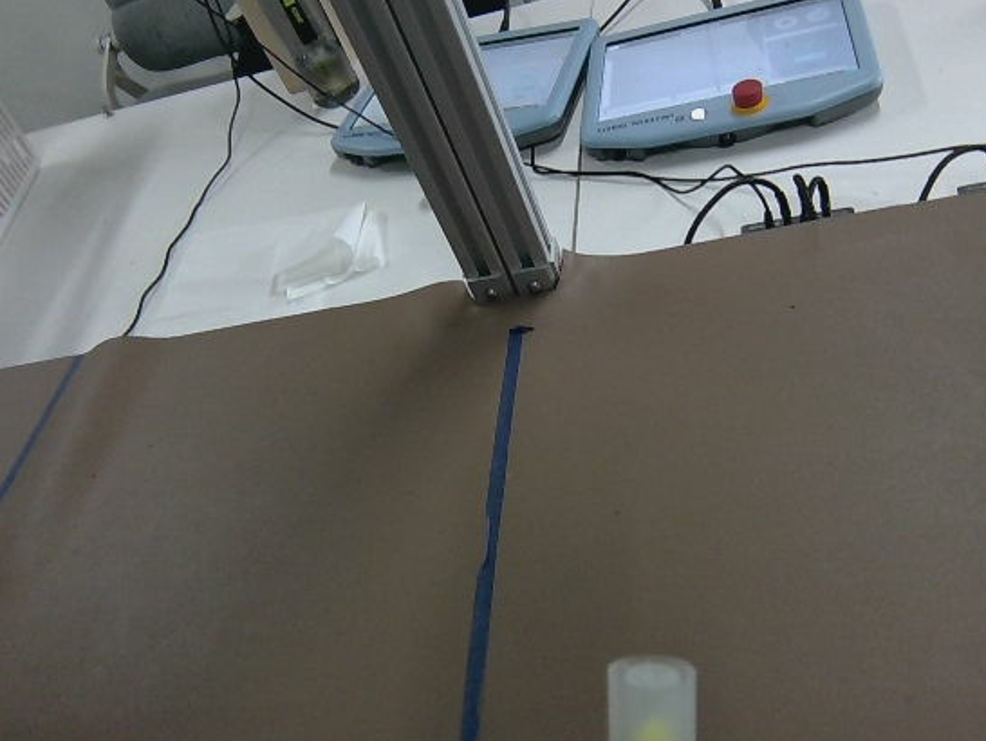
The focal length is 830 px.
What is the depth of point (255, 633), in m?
0.473
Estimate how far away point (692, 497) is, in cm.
45.6
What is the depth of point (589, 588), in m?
0.436
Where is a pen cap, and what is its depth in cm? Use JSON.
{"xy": [652, 687], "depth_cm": 14.5}
